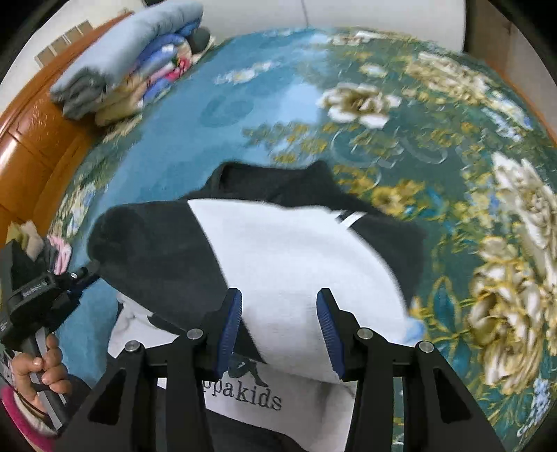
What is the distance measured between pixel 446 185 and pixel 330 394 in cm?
29.2

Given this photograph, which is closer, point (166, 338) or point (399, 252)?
point (399, 252)

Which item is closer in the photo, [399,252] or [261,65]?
[399,252]

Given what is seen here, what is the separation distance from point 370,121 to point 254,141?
0.666 feet

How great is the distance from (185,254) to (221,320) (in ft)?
0.314

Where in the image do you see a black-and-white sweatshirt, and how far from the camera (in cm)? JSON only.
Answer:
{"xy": [289, 264], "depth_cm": 15.5}

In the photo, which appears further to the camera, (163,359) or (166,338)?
(166,338)

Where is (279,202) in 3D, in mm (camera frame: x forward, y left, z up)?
(240, -1, 42)

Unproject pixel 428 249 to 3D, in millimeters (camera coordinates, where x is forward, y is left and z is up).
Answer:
(200, -171, -12)

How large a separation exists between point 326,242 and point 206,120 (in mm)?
422

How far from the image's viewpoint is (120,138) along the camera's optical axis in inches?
22.27

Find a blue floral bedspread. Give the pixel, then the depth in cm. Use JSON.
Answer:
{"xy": [216, 115], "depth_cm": 41.4}

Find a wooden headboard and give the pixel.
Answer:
[38, 139]

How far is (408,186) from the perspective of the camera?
0.236 metres

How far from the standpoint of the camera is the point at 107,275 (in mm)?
152

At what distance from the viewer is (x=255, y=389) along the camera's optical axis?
176mm

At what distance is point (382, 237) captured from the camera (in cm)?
17.2

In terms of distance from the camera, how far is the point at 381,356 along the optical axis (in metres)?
0.061

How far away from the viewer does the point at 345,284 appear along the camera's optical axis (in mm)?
145

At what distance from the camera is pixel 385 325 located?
0.131m
